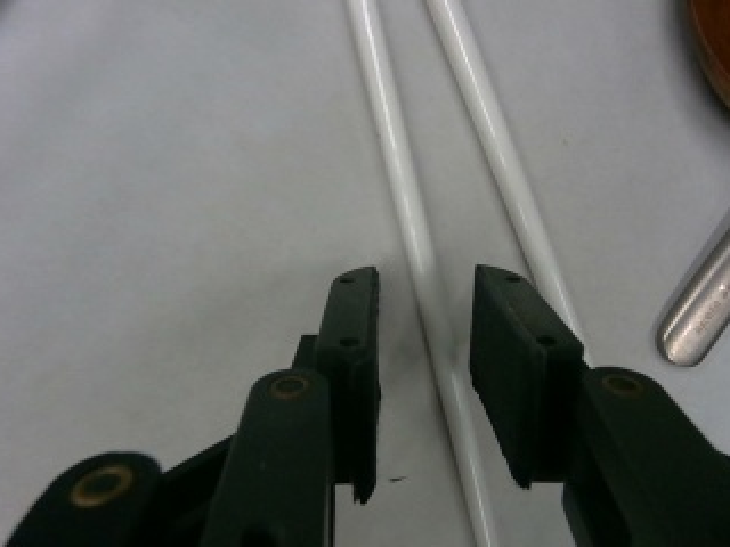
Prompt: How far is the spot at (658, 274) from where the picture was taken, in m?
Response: 0.119 m

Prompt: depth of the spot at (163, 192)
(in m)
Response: 0.111 m

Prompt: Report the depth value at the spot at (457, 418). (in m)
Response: 0.115 m

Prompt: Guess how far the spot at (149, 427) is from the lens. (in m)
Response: 0.111 m

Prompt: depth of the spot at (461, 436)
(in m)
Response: 0.115 m

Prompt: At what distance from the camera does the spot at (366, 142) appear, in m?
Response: 0.114 m

